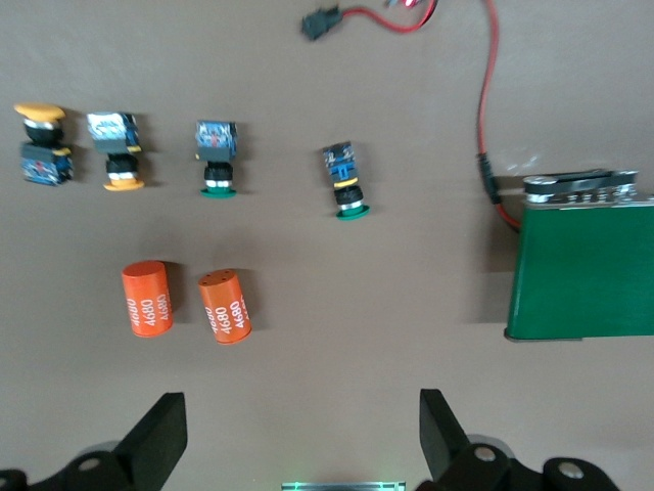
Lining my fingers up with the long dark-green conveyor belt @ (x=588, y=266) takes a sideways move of 273 millimeters to the right.
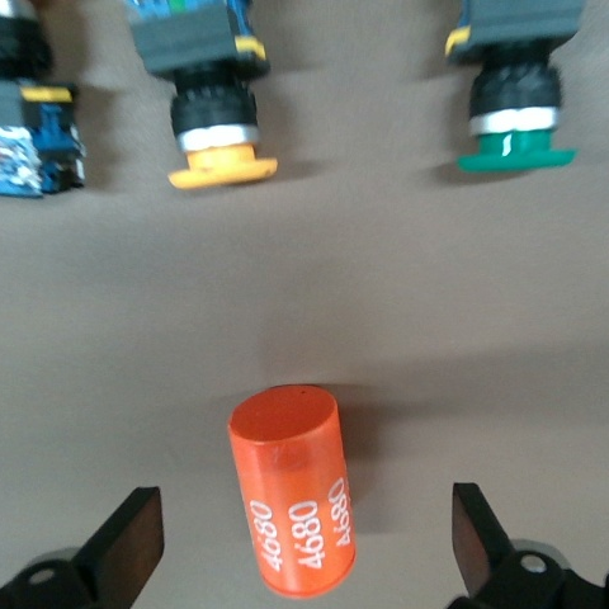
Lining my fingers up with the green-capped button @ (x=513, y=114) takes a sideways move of 65 millimeters to the right.
